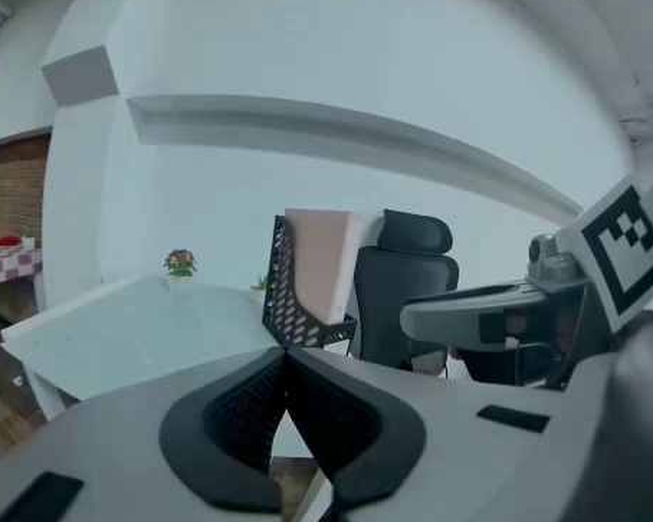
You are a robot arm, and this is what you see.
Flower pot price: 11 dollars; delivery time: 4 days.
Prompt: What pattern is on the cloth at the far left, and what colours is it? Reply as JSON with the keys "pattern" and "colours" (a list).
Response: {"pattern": "checkered", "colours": ["pink", "white"]}

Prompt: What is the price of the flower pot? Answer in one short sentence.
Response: The flower pot costs 11 dollars.

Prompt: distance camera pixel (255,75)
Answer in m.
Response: 0.570 meters

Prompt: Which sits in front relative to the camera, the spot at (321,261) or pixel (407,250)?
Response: the spot at (321,261)

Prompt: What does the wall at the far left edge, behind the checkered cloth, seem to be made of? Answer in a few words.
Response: Brown brick

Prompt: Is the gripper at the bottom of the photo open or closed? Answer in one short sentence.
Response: The gripper looks closed, with its two black fingertips meeting.

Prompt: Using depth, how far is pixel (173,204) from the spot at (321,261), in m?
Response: 0.733 meters

